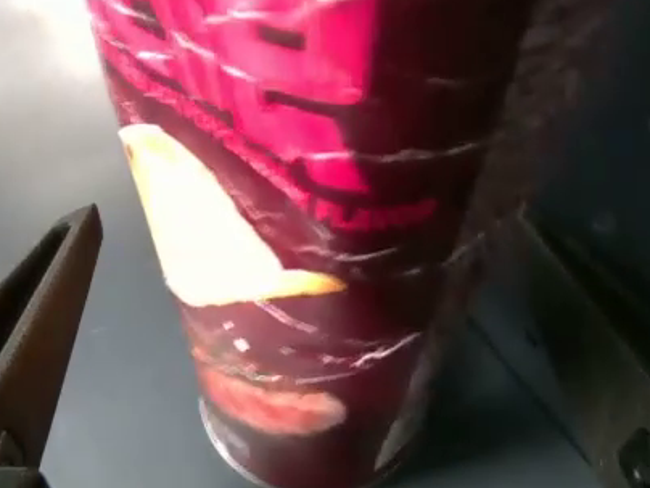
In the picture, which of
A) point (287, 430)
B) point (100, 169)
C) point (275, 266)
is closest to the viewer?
point (275, 266)

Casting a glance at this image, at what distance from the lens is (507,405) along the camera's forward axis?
161 millimetres

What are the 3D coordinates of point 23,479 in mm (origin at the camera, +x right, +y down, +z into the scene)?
(-36, 28, 60)

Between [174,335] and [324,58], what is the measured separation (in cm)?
14.4

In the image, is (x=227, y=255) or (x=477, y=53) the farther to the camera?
(x=227, y=255)

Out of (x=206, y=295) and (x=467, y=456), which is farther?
(x=467, y=456)

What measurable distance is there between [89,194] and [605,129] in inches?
7.44

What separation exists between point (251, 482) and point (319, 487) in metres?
0.024

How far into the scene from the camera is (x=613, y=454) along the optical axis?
0.295ft

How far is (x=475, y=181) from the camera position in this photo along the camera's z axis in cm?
6.4

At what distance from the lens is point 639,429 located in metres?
0.084

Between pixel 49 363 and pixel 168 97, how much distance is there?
5.7 centimetres

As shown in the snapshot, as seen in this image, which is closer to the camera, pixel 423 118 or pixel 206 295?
pixel 423 118

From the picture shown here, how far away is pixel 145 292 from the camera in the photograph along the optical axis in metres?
0.185

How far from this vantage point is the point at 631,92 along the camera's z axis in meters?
0.099

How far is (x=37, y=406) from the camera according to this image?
0.085 m

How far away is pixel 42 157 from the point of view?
9.07 inches

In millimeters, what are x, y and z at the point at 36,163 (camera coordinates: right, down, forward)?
(-133, -37, 228)

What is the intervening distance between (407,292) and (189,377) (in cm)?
11.2

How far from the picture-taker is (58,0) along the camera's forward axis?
1.065 feet

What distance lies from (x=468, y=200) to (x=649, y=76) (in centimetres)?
5.3

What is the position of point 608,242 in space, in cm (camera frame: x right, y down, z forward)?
(5.8, 0.0, 11.5)

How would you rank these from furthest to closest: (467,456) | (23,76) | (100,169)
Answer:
(23,76)
(100,169)
(467,456)
